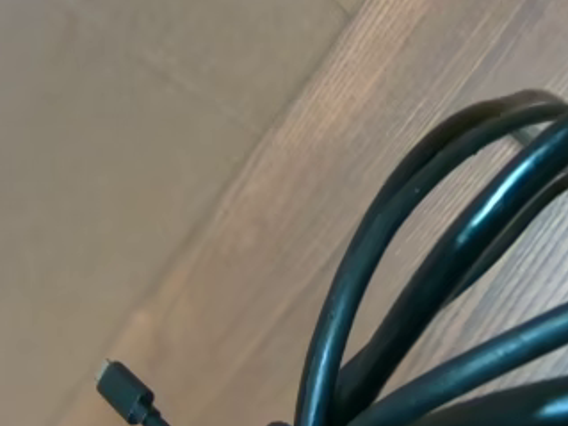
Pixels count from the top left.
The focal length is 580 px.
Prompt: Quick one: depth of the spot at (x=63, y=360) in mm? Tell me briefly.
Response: Roughly 646 mm.

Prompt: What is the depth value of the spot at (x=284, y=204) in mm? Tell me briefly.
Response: 551 mm.

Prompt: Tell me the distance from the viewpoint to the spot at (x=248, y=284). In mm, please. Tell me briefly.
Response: Roughly 547 mm from the viewpoint.

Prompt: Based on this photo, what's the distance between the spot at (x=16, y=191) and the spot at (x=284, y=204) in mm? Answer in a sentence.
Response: The distance is about 232 mm.

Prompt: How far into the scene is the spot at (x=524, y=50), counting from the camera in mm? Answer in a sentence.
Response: I'd estimate 435 mm.

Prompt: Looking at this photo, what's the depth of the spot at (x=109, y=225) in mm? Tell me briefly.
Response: 577 mm, roughly.

